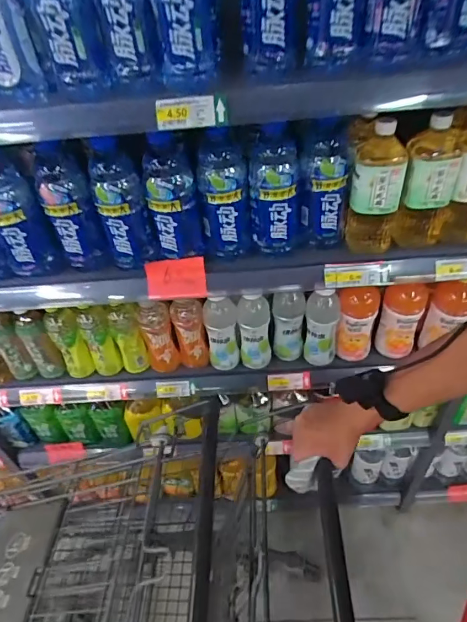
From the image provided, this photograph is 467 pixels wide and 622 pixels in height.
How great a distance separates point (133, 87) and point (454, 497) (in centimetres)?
155.4

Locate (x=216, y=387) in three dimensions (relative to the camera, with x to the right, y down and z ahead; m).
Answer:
(-0.040, 0.179, 0.975)

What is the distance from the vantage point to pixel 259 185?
669 millimetres

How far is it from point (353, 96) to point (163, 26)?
0.257m

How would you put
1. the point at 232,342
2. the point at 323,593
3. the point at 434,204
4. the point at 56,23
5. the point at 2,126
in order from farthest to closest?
the point at 323,593
the point at 232,342
the point at 434,204
the point at 2,126
the point at 56,23

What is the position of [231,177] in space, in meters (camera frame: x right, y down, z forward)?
(-0.003, -0.210, 0.661)

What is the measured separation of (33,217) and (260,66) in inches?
17.31

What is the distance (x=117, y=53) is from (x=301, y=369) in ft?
2.311

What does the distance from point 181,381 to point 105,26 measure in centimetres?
67.7

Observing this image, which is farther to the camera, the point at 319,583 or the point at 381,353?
the point at 319,583

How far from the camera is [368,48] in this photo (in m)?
0.539

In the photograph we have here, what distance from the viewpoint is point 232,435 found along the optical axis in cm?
115.5

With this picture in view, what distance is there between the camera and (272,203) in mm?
683

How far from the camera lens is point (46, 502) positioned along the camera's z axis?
0.746 m

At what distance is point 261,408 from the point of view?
1.079m

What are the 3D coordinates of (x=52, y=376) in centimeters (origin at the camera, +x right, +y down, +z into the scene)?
(-42.4, 15.4, 97.9)

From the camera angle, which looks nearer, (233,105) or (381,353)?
(233,105)

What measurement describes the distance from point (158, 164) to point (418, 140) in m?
0.416

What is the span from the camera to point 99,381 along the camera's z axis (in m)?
0.971

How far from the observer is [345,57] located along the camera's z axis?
53.8 cm

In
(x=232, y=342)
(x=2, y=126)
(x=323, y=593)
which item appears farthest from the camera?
(x=323, y=593)

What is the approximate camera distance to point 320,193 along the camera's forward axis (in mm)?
691

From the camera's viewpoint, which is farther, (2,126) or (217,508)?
(217,508)
